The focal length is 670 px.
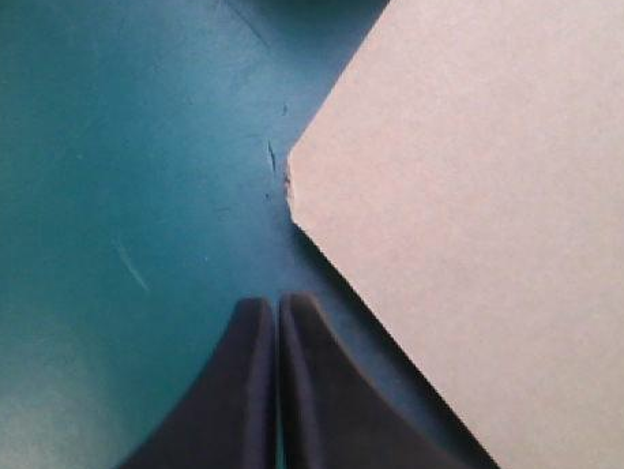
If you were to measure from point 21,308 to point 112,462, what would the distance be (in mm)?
54

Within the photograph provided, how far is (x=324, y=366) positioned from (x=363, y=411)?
0.038 ft

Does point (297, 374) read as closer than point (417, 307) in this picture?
Yes

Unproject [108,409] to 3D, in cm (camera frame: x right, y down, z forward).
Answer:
(-6.0, 5.1, 20.2)

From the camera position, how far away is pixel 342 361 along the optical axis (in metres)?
0.09

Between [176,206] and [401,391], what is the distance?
0.09 m

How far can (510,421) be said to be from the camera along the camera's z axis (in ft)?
0.64

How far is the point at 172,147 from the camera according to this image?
0.21 metres

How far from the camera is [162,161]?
0.21 m

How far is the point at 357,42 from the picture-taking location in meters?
0.22

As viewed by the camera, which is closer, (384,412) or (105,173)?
(384,412)

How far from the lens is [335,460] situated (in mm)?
72

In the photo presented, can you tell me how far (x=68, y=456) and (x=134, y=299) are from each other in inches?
1.87

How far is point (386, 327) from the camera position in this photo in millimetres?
200

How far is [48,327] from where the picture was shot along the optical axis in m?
0.20

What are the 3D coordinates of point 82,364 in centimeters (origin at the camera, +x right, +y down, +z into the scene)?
(-6.9, 3.9, 20.4)

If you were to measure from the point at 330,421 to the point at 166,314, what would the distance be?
135mm

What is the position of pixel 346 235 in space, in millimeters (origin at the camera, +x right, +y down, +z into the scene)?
(10, 0, 201)

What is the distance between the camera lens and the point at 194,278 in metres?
0.21

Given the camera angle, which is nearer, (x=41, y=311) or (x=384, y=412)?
(x=384, y=412)

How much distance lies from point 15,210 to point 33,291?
27 mm
